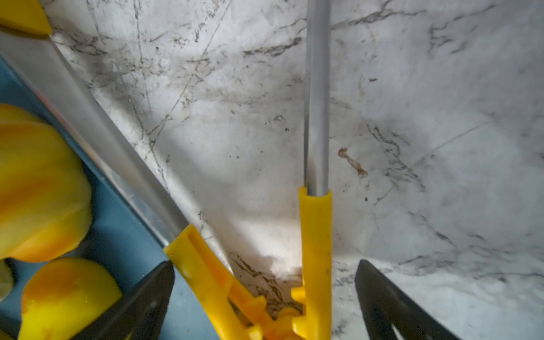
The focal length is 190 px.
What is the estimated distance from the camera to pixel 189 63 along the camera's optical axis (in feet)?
0.336

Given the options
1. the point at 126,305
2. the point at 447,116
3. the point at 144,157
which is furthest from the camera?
the point at 144,157

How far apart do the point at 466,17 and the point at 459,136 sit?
0.160 feet

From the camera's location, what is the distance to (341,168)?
98mm

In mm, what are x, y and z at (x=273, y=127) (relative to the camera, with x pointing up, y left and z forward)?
(18, -4, 101)

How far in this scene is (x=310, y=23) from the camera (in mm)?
85

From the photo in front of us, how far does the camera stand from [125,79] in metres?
0.108

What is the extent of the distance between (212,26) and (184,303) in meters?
0.153

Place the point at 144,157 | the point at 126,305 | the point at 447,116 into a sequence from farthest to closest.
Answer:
the point at 144,157 → the point at 447,116 → the point at 126,305

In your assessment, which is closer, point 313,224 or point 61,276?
point 313,224

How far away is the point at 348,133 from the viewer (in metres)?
0.096

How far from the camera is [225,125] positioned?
104mm

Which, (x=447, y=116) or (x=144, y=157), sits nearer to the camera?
(x=447, y=116)

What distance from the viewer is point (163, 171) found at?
0.369 ft

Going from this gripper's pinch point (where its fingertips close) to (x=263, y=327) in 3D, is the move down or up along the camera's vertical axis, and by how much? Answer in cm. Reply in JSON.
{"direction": "down", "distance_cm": 3.4}

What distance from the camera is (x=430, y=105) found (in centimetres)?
9.0

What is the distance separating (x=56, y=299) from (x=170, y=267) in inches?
2.60

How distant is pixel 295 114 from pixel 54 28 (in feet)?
0.483

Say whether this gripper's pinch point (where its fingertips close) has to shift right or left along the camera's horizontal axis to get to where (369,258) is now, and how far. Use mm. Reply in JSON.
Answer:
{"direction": "right", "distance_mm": 55}

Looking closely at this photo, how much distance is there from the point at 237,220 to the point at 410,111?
0.336 ft

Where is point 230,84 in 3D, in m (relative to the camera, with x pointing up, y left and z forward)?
(0.040, 0.018, 0.101)

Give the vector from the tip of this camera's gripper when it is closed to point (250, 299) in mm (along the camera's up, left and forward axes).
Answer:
(-22, 9, 15)

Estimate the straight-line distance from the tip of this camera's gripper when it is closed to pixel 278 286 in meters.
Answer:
0.024

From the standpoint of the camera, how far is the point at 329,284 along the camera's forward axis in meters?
0.085

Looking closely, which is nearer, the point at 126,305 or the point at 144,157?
the point at 126,305

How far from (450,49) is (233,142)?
11.0 centimetres

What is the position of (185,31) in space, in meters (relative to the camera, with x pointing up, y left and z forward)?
(0.066, 0.042, 0.101)
